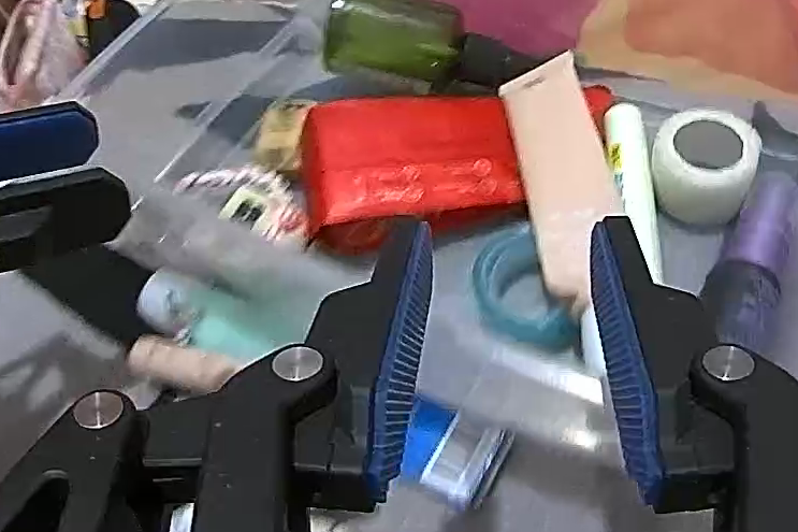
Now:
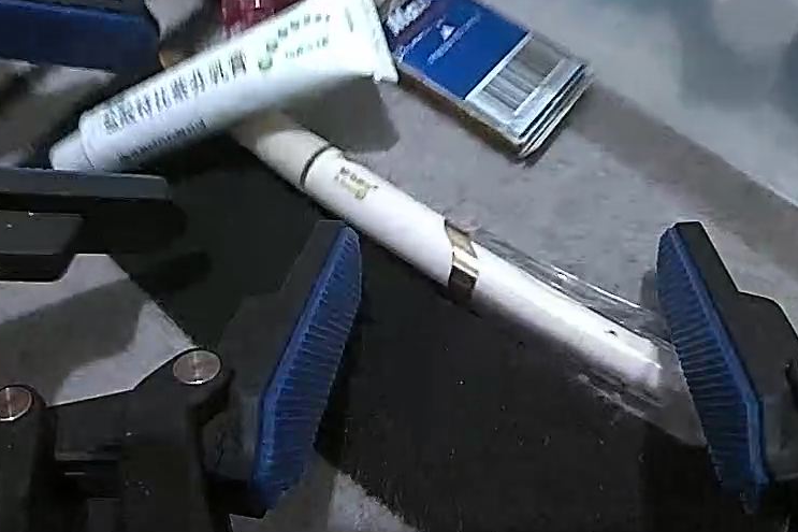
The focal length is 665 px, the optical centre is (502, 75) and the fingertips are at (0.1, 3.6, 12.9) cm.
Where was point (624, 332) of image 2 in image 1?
out of view
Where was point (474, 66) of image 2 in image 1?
[421, 451]
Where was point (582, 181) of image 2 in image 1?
[521, 514]
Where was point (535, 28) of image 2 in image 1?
[462, 405]
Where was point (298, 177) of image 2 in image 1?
out of view
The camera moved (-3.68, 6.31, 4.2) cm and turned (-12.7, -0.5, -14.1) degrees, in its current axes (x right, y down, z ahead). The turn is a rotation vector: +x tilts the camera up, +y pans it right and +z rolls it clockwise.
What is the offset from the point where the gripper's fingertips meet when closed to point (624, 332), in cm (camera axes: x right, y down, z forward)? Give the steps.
In image 1: out of view, so can't triangulate
Depth by eye ≈ 11.4 cm
Right of the camera ≈ 2.2 cm
Down from the camera ≈ 4.7 cm
Offset = (right, down, depth) - fingertips = (2.2, 4.7, 11.4) - (0.1, 3.6, 12.9) = (2.1, 1.1, -1.5) cm
Is that point where the fingertips would close? maybe
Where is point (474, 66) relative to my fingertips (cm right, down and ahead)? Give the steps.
In image 1: (421, 451)
Lens distortion: too large to triangulate
Depth by eye ≈ 15.0 cm
Right of the camera = (x - centre x) · depth / focal length = (474 - 502) · 15.0 / 665 = -0.6 cm
Down from the camera = (y - centre y) · depth / focal length = (66 - 75) · 15.0 / 665 = -0.2 cm
Offset = (right, down, depth) - fingertips = (-0.6, -0.2, 15.0) - (0.1, 3.6, 12.9) = (-0.7, -3.8, 2.1) cm
Is that point where the fingertips would close? no
